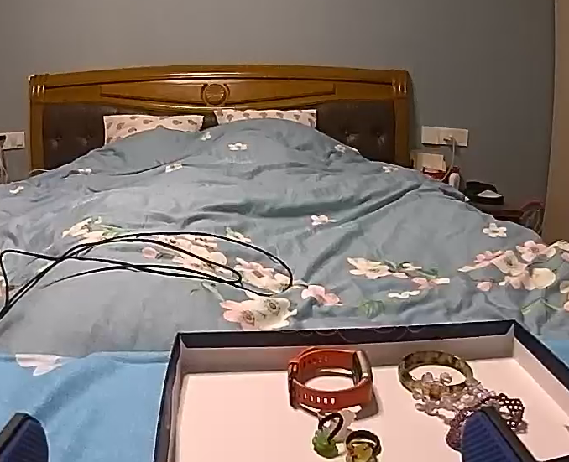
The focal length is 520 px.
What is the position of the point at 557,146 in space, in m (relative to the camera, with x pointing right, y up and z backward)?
(1.470, 0.475, -2.484)

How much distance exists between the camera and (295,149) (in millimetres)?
1996

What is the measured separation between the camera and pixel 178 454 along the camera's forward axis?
295 millimetres

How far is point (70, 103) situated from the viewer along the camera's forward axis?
7.366 ft

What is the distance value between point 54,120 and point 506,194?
2.331 meters

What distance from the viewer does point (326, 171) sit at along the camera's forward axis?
1.754 metres

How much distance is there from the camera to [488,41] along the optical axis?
2.392 meters

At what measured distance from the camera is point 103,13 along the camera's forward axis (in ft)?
7.342

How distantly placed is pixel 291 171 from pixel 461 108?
1255mm

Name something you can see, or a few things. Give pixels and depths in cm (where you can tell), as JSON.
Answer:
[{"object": "orange watch band", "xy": [329, 381]}, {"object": "gold bangle", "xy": [436, 372]}, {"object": "purple beaded bracelet", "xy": [491, 410]}, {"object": "black cable", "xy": [151, 263]}, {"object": "bed", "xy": [252, 213], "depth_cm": 123.9}]

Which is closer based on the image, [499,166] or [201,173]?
[201,173]

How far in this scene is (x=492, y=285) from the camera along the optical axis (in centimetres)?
87.8

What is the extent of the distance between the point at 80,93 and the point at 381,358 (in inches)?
88.33

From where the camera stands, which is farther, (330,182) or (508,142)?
(508,142)

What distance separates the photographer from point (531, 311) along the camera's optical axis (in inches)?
31.26

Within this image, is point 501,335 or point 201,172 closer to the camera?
point 501,335

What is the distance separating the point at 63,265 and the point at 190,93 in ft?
5.642

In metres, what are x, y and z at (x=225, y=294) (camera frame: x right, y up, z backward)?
(-0.082, -0.088, -0.709)
